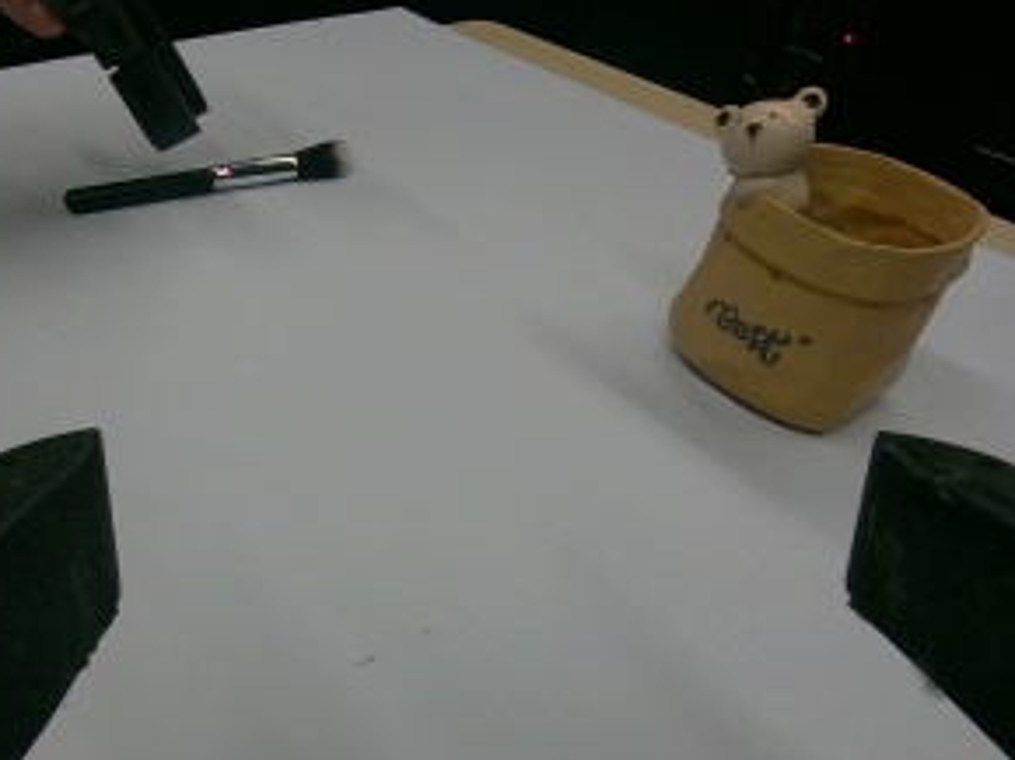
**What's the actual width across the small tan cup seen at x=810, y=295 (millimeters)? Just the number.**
71

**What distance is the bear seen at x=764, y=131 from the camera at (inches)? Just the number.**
9.3

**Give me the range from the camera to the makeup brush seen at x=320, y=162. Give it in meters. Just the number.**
0.418

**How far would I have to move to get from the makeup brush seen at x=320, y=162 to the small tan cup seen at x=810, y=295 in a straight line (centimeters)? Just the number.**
26.9

